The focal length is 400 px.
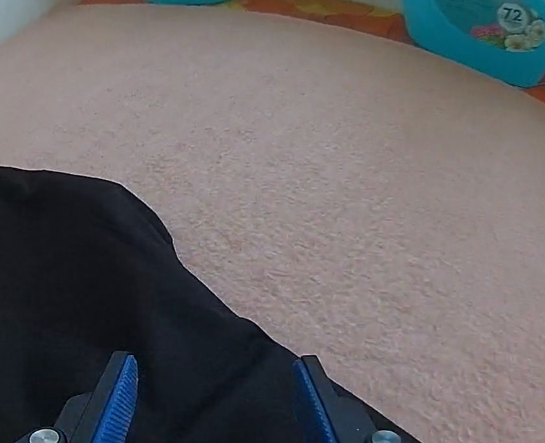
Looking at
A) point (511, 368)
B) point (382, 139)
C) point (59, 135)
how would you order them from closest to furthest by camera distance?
point (511, 368)
point (382, 139)
point (59, 135)

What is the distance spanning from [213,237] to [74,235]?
73mm

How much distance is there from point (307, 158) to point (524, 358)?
0.544ft

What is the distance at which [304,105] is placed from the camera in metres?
0.274

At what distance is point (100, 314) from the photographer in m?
0.156

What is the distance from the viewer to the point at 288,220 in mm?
212

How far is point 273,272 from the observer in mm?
193

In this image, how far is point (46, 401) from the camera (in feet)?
0.436

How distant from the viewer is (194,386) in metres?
0.133

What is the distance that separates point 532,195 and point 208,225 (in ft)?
0.675

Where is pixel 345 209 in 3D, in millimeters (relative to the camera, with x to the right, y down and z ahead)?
(40, -7, 215)

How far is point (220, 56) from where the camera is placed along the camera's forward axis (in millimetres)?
328

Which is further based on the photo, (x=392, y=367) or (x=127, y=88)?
(x=127, y=88)

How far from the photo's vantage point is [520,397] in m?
0.147

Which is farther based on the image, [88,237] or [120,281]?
[88,237]

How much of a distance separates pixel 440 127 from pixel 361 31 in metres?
0.154

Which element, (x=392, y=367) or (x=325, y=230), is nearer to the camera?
(x=392, y=367)

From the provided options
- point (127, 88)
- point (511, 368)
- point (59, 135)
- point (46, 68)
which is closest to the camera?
point (511, 368)

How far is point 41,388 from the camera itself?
137mm

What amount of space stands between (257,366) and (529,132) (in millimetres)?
268

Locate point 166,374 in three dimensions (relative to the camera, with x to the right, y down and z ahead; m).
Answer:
(-0.039, 0.057, 0.136)

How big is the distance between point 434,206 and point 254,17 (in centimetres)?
28.3

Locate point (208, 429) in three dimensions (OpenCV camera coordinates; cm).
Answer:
(-2.0, 7.1, 12.2)
